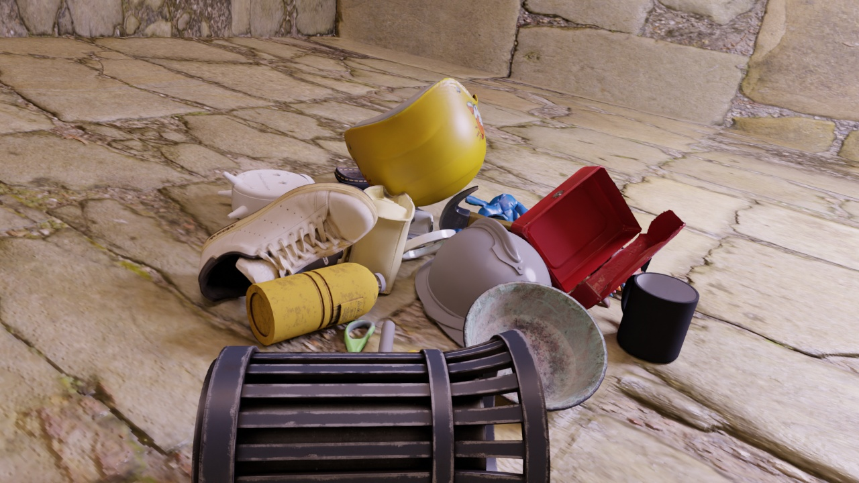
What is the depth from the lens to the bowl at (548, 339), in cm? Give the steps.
Edges: (482, 293), (600, 385)
True size across the line of sight: about 16.3 cm
Apparent size = sqrt((600 - 482)^2 + (385 - 293)^2) = 150 px
Focal length: about 620 px
Distance = focal length * true size / apparent size = 620 * 16.3 / 150 = 67.4 cm
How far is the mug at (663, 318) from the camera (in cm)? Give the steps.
Edges: (669, 275), (638, 358)
True size across the line of sight: about 11.4 cm
Apparent size = sqrt((669 - 638)^2 + (358 - 275)^2) = 89 px
Distance = focal length * true size / apparent size = 620 * 11.4 / 89 = 79.4 cm
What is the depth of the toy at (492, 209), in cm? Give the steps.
Edges: (471, 213), (527, 210)
True size across the line of sight: about 9.8 cm
Apparent size = sqrt((527 - 471)^2 + (213 - 210)^2) = 56 px
Distance = focal length * true size / apparent size = 620 * 9.8 / 56 = 108.5 cm
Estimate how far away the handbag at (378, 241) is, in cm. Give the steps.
Edges: (407, 194), (380, 291)
True size across the line of sight: about 13.7 cm
Apparent size = sqrt((407 - 380)^2 + (291 - 194)^2) = 101 px
Distance = focal length * true size / apparent size = 620 * 13.7 / 101 = 84.1 cm
